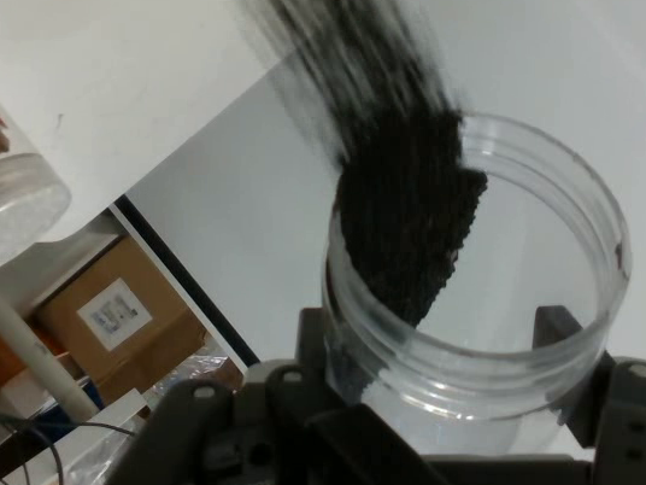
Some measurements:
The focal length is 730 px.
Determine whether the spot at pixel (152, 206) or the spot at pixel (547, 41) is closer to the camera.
the spot at pixel (547, 41)
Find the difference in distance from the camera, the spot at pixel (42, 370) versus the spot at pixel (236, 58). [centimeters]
approximately 46.6 cm
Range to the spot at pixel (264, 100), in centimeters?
approximately 111.3 cm
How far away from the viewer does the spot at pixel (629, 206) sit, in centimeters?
approximately 103.3 cm
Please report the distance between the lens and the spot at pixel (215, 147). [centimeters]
approximately 114.1 cm
